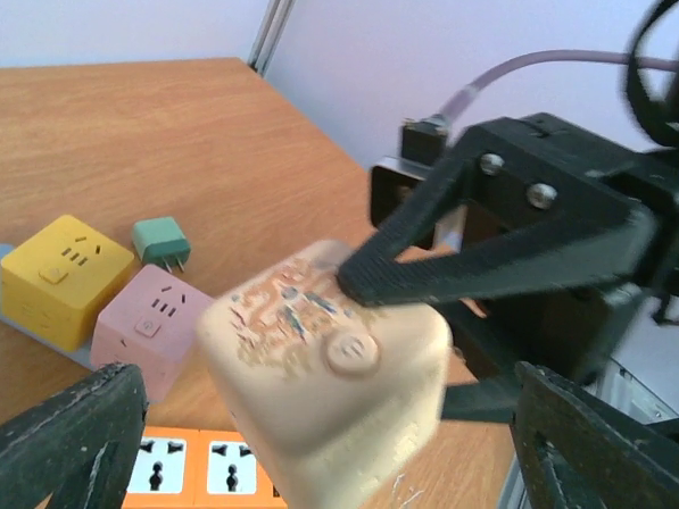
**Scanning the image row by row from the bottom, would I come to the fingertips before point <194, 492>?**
No.

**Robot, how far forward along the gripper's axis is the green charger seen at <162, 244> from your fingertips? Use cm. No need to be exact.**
29 cm from the fingertips.

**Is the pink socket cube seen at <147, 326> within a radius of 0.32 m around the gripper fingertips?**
Yes.

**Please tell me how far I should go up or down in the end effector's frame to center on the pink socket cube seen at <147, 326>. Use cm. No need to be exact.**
Go 11 cm down.

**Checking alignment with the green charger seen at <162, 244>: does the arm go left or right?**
Left for the green charger seen at <162, 244>.

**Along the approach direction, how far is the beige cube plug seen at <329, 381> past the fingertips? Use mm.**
Roughly 11 mm.

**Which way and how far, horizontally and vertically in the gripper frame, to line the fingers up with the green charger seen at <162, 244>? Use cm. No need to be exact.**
Move the gripper 15 cm left and 12 cm down.

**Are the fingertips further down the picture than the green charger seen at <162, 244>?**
Yes.

